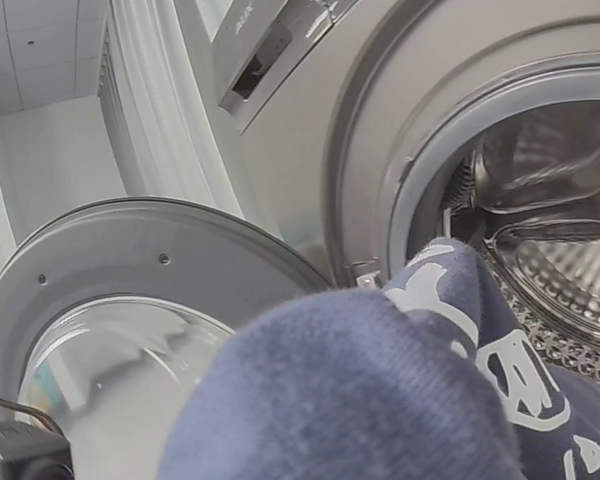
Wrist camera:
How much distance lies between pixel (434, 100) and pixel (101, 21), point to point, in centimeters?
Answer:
A string stretched from pixel (434, 100) to pixel (101, 21) would measure 384.6 cm.
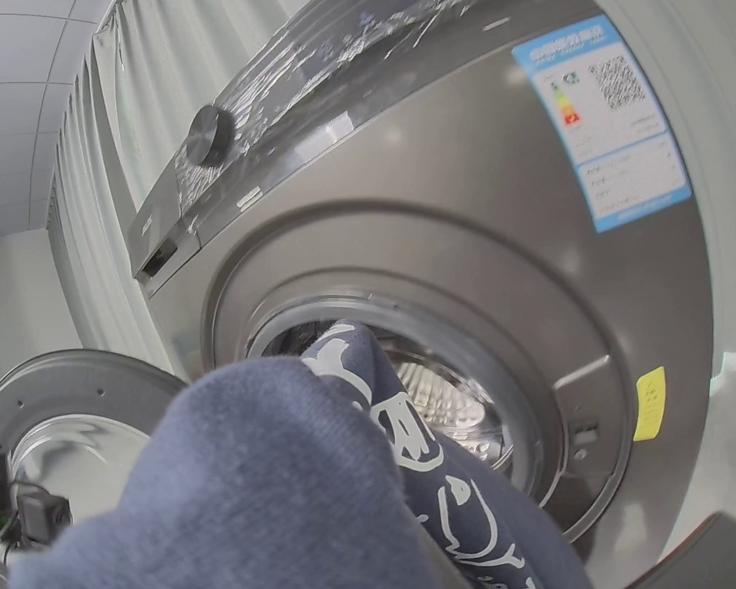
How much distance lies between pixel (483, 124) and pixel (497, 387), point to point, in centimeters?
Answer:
A string stretched from pixel (483, 124) to pixel (497, 387) would measure 16.4 cm.
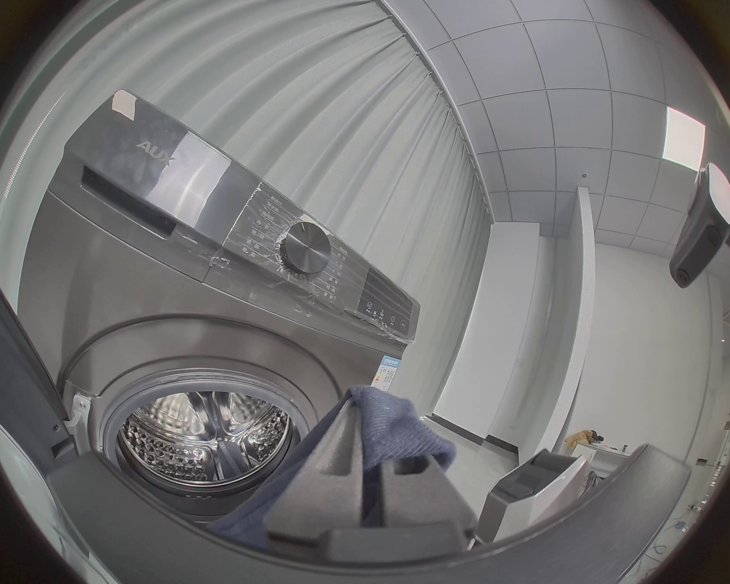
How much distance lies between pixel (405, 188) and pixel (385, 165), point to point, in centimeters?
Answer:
A string stretched from pixel (405, 188) to pixel (385, 165) would measure 21.0 cm.
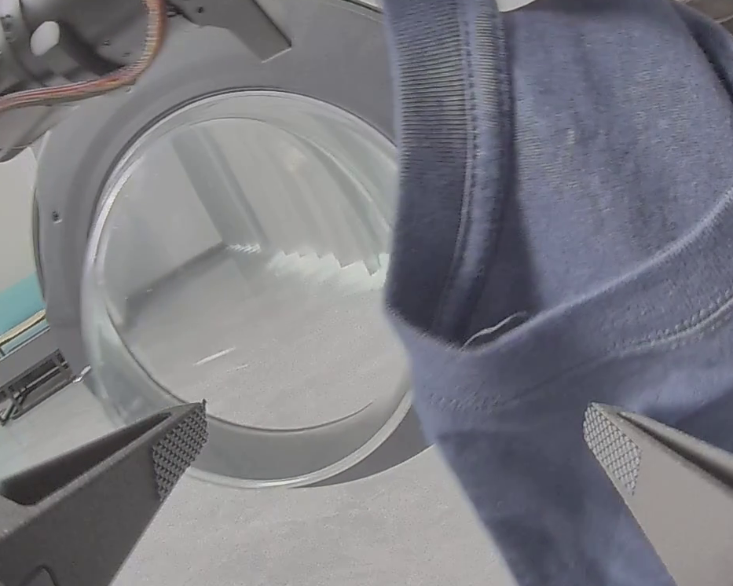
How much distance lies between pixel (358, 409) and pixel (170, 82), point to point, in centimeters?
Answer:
A string stretched from pixel (358, 409) to pixel (170, 82) would measure 31.6 cm.
